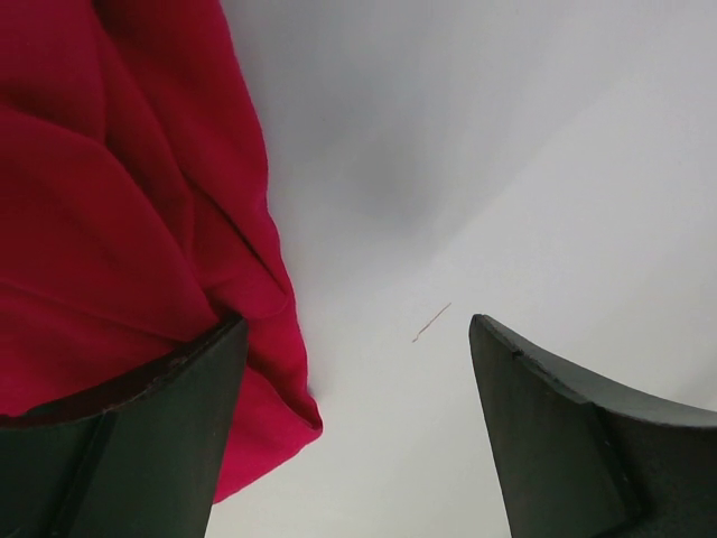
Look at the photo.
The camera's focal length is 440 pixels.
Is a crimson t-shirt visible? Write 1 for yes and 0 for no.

1

